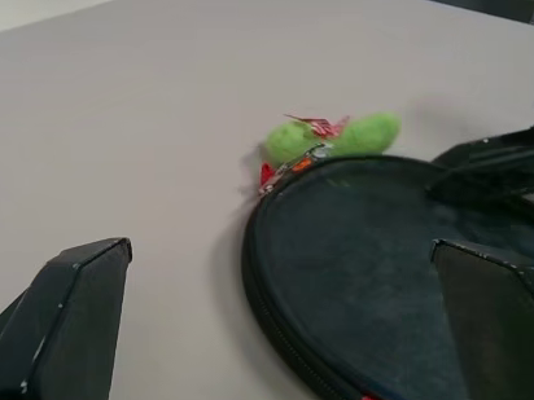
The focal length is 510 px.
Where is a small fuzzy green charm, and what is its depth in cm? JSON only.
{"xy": [368, 135], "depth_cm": 31.0}
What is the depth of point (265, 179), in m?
0.289
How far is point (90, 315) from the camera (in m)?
0.077
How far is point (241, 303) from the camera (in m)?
0.220
